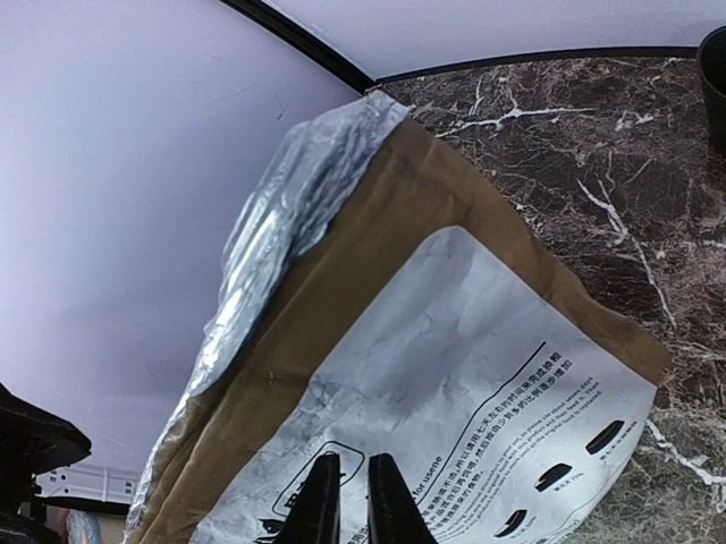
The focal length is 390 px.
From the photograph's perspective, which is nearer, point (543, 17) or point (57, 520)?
point (543, 17)

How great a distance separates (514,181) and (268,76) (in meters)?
0.48

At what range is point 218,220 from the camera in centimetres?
64.4

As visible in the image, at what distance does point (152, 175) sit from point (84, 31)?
0.912 ft

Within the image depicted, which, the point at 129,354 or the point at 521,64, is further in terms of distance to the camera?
the point at 129,354

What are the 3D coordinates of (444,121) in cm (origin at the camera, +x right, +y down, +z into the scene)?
(12.6, -20.8, 50.0)

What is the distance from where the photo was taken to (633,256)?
271 millimetres

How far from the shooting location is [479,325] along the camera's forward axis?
112 mm

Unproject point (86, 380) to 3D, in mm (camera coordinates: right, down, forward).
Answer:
(-467, 189, 556)

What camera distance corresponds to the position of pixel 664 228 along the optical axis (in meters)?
0.26

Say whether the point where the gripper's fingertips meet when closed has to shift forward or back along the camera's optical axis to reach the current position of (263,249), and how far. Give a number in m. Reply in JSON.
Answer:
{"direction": "back", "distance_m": 0.022}

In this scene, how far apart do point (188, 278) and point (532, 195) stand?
549 millimetres

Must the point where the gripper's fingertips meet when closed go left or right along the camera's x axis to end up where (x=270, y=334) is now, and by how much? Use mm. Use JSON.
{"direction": "left", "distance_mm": 18}

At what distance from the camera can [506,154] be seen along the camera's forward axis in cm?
40.6

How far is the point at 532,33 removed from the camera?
397 millimetres

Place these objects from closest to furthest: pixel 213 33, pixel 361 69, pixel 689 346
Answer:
pixel 689 346 < pixel 213 33 < pixel 361 69

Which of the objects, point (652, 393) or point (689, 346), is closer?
point (652, 393)

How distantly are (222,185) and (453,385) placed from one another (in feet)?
1.99

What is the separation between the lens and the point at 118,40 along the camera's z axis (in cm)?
46.7

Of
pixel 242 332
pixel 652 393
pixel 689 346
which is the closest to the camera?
pixel 242 332

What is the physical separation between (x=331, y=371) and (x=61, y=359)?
662mm

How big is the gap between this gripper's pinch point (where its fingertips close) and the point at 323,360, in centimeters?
3.1

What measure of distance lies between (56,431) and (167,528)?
0.05 meters

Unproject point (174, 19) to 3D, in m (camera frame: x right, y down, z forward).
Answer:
(-0.298, -0.423, 0.507)

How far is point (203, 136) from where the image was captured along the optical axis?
1.949ft

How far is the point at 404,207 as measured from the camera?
0.08 meters

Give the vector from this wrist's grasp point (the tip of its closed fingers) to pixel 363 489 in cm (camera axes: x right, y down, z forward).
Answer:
(0.3, 2.1, 2.3)
